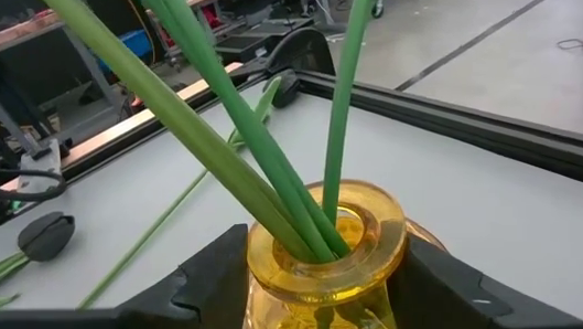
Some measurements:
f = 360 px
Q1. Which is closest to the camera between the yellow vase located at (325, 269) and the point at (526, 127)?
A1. yellow vase located at (325, 269)

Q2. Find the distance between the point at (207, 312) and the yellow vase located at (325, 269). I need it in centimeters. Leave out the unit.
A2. 3.5

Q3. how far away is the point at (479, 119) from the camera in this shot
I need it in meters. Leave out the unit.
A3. 0.260

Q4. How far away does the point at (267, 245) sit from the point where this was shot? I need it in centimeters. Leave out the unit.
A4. 9.8

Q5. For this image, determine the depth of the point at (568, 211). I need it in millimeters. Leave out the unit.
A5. 193

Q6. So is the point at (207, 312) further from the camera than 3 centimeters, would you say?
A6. yes

